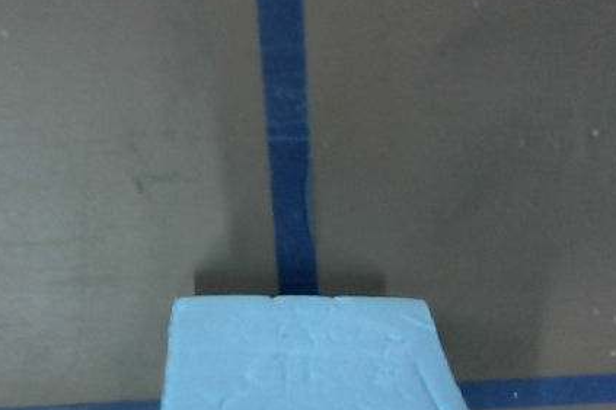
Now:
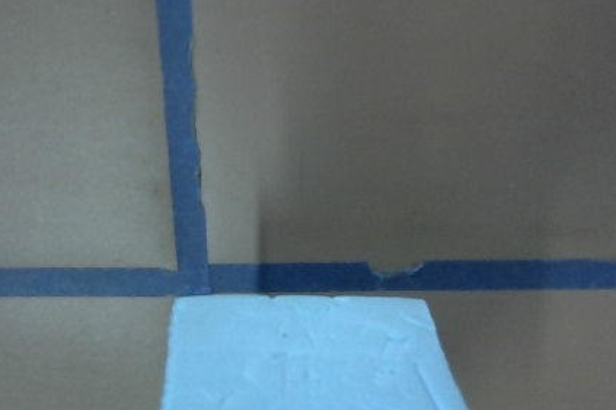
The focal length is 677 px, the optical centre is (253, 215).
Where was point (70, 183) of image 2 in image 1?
out of view
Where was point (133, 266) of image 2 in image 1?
out of view
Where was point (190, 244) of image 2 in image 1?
out of view
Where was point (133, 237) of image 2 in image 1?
out of view
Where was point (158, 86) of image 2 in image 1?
out of view
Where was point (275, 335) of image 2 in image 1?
moved
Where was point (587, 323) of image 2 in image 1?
out of view
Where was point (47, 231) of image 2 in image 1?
out of view
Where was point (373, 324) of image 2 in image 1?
moved
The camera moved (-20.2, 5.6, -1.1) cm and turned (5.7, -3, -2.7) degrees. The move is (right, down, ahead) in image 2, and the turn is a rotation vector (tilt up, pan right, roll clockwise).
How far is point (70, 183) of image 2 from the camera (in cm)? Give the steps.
Same point in image 1: out of view, so can't triangulate
Depth ≈ 20.6 cm
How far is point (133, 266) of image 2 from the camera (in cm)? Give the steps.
Same point in image 1: out of view, so can't triangulate
Depth ≈ 21.2 cm
